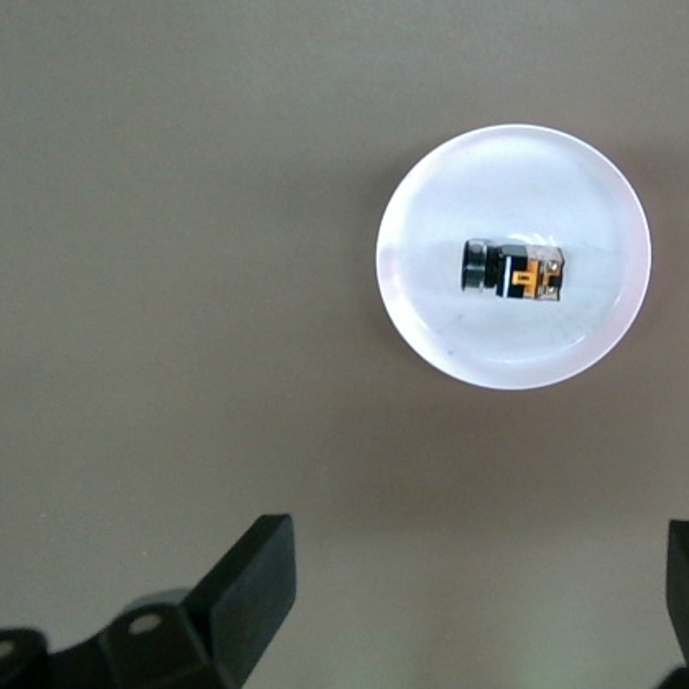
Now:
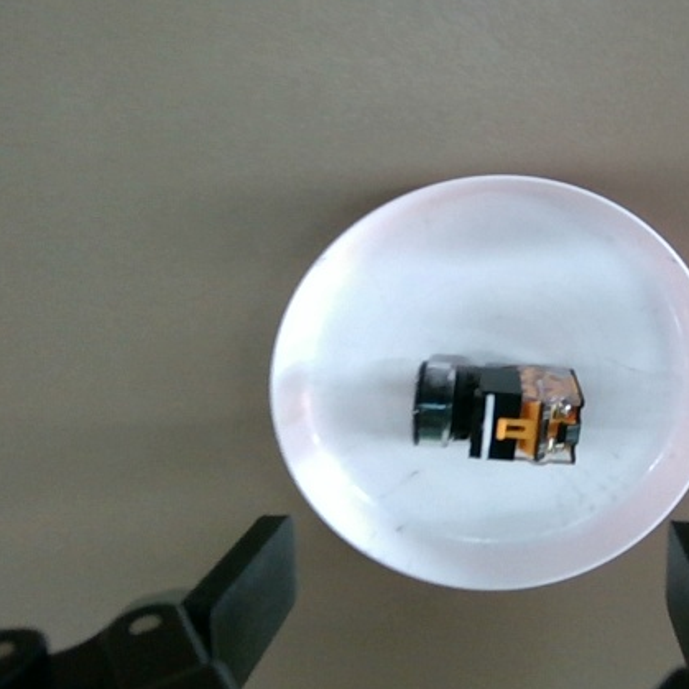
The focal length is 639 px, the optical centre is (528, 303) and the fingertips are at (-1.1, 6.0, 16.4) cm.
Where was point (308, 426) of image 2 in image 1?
[396, 284]
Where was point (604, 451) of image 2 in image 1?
[580, 302]
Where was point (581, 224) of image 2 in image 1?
[563, 155]
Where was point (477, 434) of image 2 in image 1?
[500, 282]
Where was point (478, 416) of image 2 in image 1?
[501, 269]
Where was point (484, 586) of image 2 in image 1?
[507, 386]
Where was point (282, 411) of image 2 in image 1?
[380, 272]
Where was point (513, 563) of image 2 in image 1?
[524, 372]
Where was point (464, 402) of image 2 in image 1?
[492, 262]
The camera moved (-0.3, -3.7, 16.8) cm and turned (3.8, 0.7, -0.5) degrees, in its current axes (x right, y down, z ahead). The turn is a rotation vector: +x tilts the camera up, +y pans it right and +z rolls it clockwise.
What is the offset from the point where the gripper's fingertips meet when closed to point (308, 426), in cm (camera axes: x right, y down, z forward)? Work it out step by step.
In image 1: (396, 284)
Lens distortion: small
Corrected for the turn = (396, 284) rotated by (-3.8, -0.7, 0.5) degrees = (388, 325)
Parallax in y = 325 - 426 = -101 px
Pixels from centre = 325 - 303 = 22 px
Depth = (focal length * move down - pixels from centre * move ahead) / parallax = (639 * (-3.7) - 22 * 16.8) / (-101) = (-2364.3 - 369.6) / (-101) = -2733.9 / (-101) = 27.1 cm
Right of the camera = (x - centre x) * depth / focal length = (308 - 528) * 27.1 / 639 = -9.3 cm
Down from the camera = (y - centre y) * depth / focal length = (426 - 303) * 27.1 / 639 = 5.2 cm
Offset = (right, down, depth) - fingertips = (-9.3, 5.2, 27.1) - (-1.1, 6.0, 16.4) = (-8.2, -0.8, 10.7) cm
Would the fingertips close on that exact spot? no
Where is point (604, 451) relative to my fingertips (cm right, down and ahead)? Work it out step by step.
In image 1: (580, 302)
Lens distortion: small
Corrected for the turn = (580, 302) rotated by (-3.8, -0.7, 0.5) degrees = (572, 345)
Parallax in y = 345 - 451 = -106 px
Pixels from centre = 345 - 303 = 42 px
Depth = (focal length * move down - pixels from centre * move ahead) / parallax = (639 * (-3.7) - 42 * 16.8) / (-106) = (-2364.3 - 705.6) / (-106) = -3069.9 / (-106) = 29.0 cm
Right of the camera = (x - centre x) * depth / focal length = (604 - 528) * 29.0 / 639 = 3.4 cm
Down from the camera = (y - centre y) * depth / focal length = (451 - 303) * 29.0 / 639 = 6.7 cm
Offset = (right, down, depth) - fingertips = (3.4, 6.7, 29.0) - (-1.1, 6.0, 16.4) = (4.5, 0.7, 12.6) cm
Would the fingertips close on that exact spot? no
